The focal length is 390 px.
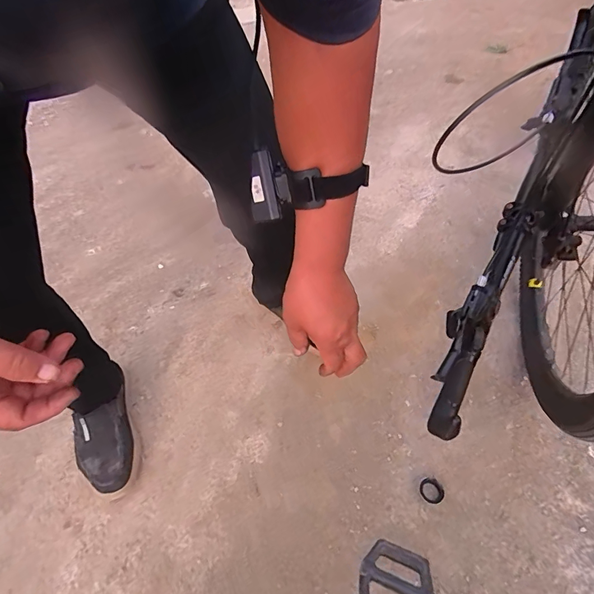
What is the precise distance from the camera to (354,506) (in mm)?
675

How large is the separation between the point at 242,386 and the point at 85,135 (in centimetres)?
107.4

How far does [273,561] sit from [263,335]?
0.431 m

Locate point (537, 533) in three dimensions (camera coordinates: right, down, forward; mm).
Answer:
(388, 382, 628)

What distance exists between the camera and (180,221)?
114.8 centimetres

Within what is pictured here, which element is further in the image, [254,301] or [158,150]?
[158,150]

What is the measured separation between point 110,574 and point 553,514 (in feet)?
2.385

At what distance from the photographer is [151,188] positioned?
1.247 m

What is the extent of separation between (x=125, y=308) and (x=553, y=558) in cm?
96.9

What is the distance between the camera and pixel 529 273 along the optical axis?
85.8 cm

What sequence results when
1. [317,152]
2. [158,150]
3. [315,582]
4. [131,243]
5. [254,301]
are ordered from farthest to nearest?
[158,150]
[131,243]
[254,301]
[315,582]
[317,152]

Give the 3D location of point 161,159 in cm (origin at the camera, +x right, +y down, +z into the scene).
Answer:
(-44.1, -44.8, 126.5)

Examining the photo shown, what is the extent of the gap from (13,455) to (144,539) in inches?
12.52

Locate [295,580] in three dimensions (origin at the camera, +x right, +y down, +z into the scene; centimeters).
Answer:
(-0.2, 44.9, 61.5)

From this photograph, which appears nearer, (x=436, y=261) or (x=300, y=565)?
(x=300, y=565)

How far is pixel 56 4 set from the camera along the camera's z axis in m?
0.378

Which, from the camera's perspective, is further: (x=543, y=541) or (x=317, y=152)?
(x=543, y=541)

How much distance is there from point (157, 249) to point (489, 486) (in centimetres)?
95.0

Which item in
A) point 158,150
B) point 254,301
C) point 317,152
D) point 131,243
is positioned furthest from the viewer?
point 158,150

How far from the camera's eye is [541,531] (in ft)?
2.062

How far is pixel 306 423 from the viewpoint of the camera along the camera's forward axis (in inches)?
30.57

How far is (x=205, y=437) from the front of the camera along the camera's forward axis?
0.752 m

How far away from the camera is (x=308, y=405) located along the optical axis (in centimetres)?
79.8
